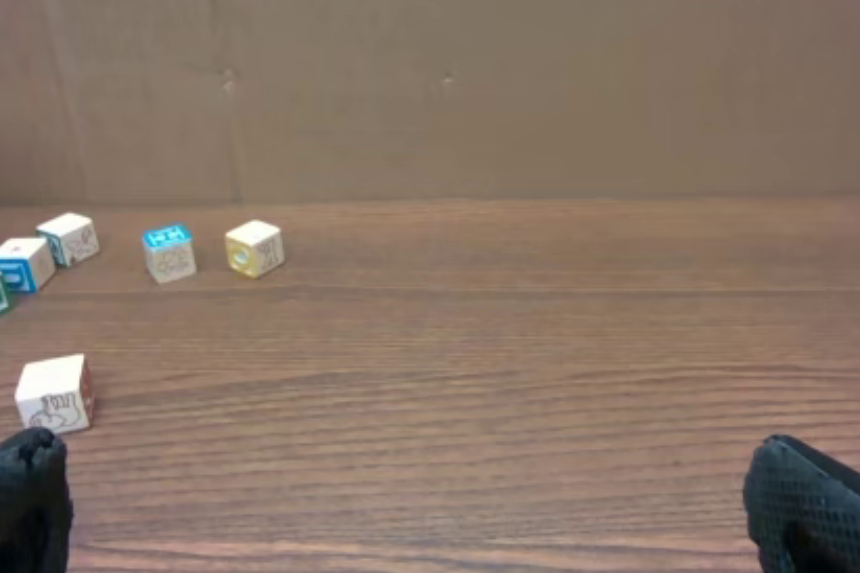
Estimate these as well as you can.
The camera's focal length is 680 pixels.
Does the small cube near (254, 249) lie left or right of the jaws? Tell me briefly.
My answer: left.
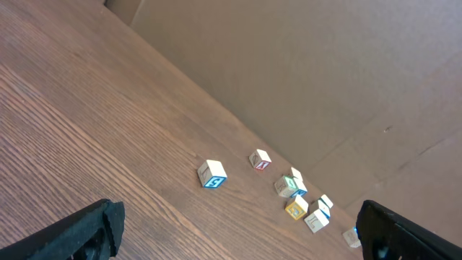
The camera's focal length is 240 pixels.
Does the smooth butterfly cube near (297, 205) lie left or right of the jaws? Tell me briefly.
My answer: right.
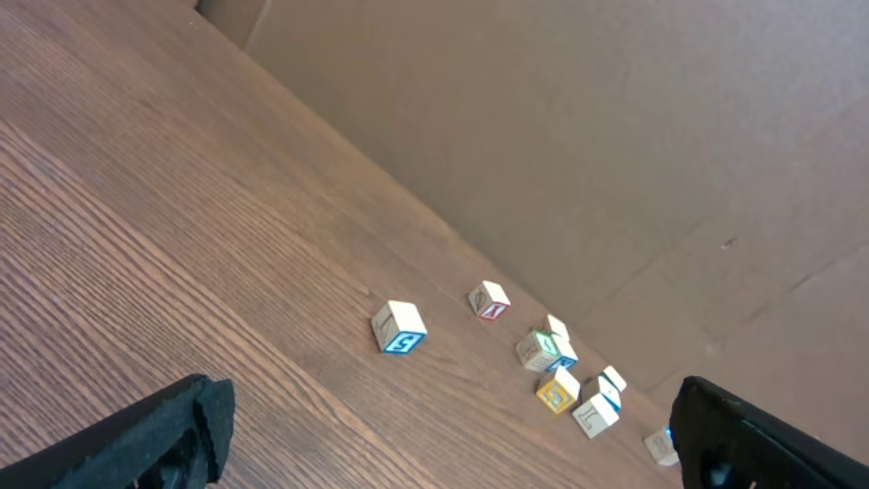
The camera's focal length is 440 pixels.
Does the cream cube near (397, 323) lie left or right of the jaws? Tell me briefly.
My answer: left.
